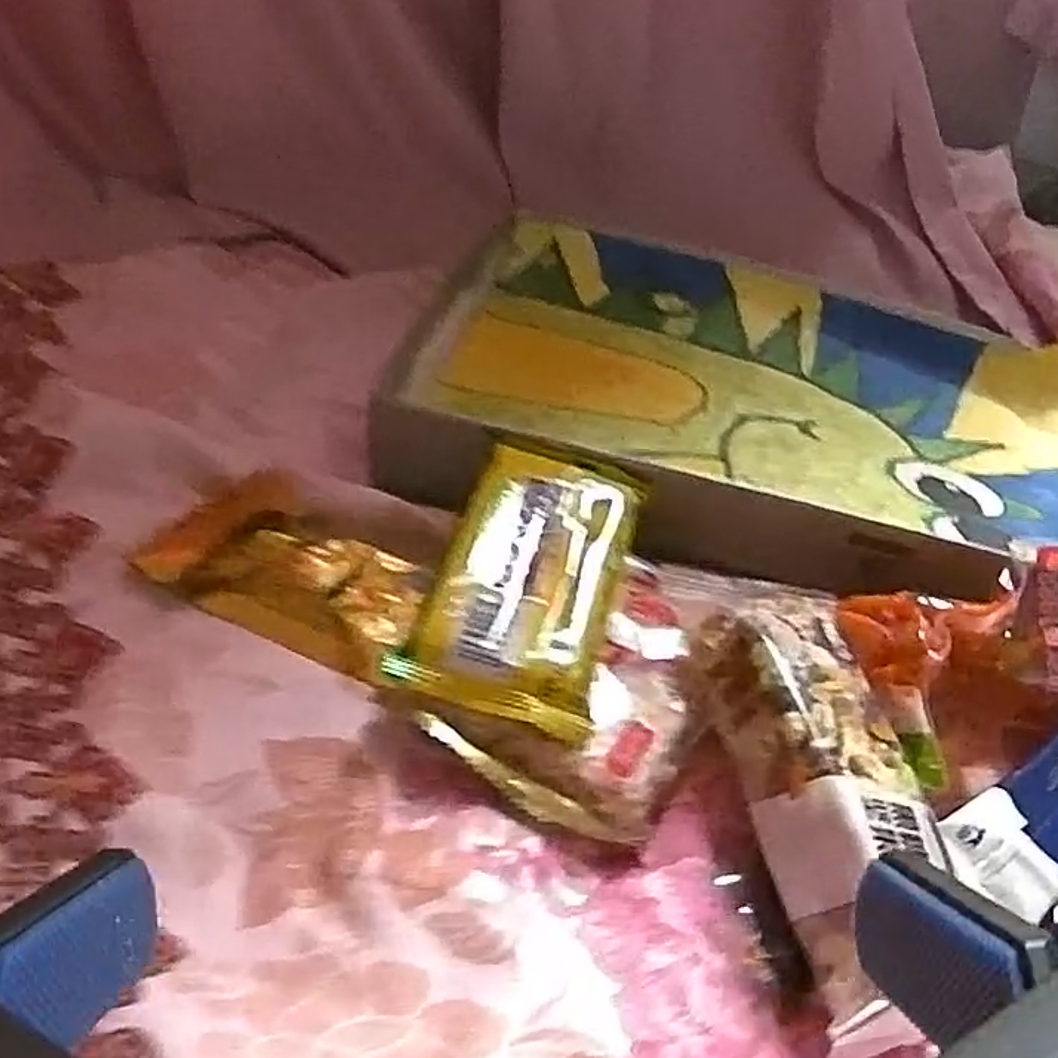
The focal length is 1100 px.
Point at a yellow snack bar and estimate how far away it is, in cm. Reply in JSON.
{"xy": [511, 626], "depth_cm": 31.7}
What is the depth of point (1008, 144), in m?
0.900
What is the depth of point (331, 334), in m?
0.494
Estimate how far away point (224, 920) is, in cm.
25.8
